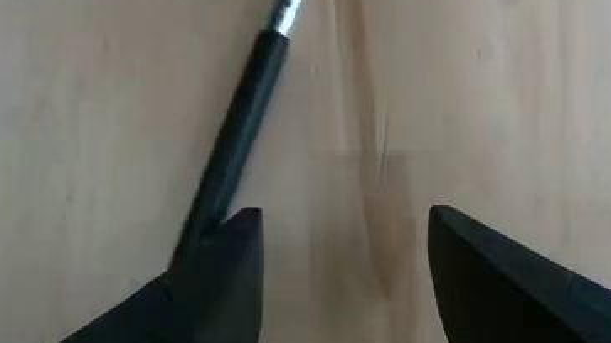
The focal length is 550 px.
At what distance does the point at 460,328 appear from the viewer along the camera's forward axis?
0.302ft

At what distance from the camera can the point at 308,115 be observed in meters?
0.127

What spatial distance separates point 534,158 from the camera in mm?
126

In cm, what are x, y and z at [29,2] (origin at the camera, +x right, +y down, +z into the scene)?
(-6.7, -4.1, 13.1)

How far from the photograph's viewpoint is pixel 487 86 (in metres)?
0.130

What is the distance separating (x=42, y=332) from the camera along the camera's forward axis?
0.378 feet

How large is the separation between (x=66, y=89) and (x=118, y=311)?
7.8cm

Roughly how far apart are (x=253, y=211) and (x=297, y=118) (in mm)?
31

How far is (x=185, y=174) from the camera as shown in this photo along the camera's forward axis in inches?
4.85

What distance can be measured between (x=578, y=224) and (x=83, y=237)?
0.110 m

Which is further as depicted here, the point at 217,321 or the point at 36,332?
the point at 36,332

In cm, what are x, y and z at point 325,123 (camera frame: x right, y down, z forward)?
(0.5, -1.1, 12.7)

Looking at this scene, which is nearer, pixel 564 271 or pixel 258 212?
pixel 564 271

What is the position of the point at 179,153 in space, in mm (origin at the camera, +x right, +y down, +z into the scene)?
(-29, -4, 124)

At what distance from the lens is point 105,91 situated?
126mm

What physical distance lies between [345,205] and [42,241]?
66mm

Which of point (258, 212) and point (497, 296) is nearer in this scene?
point (497, 296)

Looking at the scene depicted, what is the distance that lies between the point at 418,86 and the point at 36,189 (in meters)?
0.090

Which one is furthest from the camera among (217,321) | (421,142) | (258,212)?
(421,142)

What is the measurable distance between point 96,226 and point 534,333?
9.0cm

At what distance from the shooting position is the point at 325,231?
12.1cm

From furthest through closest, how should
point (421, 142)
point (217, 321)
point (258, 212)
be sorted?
1. point (421, 142)
2. point (258, 212)
3. point (217, 321)

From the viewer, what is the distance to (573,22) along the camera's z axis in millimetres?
134
